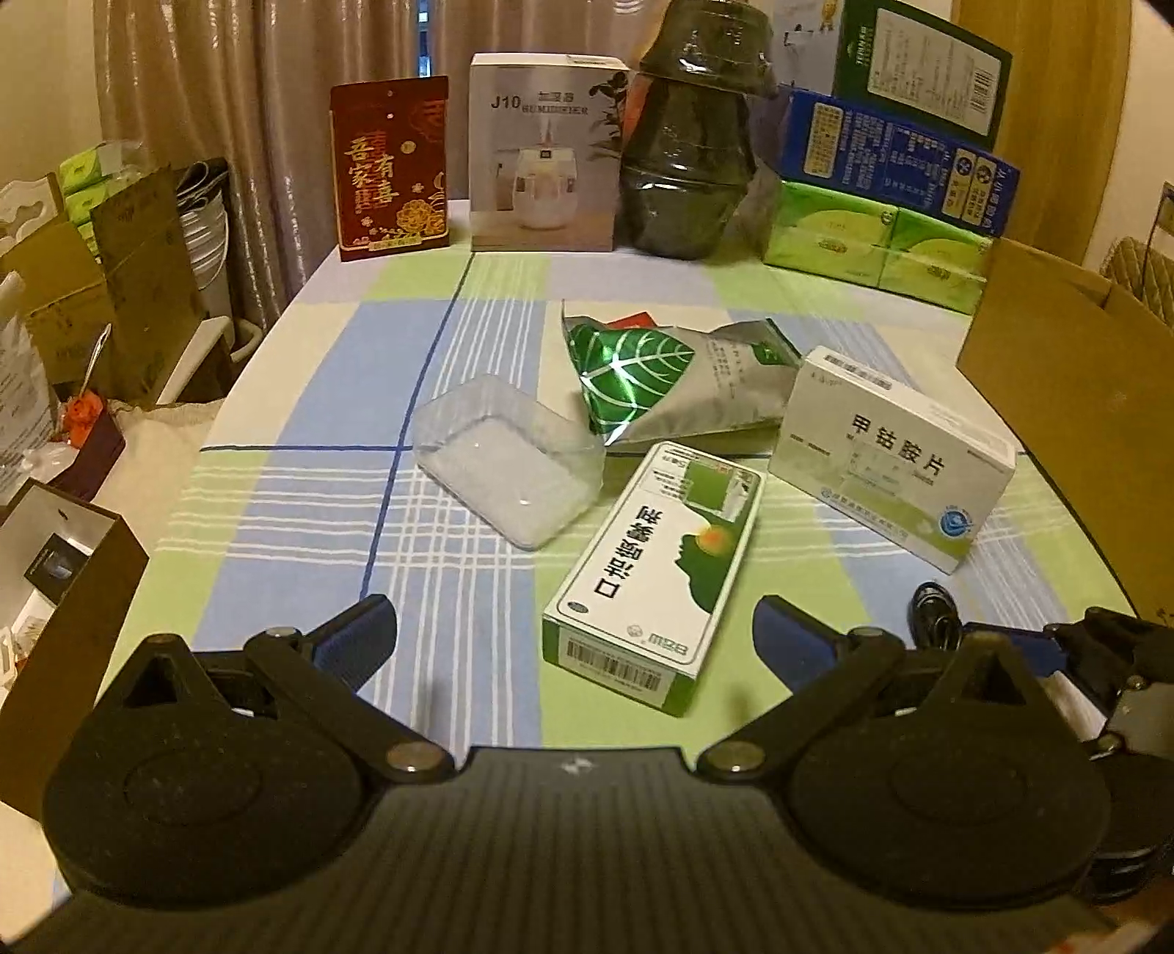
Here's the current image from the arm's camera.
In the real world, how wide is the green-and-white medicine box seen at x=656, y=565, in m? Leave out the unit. 0.054
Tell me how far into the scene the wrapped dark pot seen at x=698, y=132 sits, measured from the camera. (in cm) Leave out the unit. 40.2
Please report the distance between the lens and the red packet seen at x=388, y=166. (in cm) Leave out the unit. 39.7
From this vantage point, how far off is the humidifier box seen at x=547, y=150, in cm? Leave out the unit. 41.2
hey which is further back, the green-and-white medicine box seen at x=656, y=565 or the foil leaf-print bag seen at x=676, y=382 foil leaf-print bag
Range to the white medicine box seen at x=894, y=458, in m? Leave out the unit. 0.233
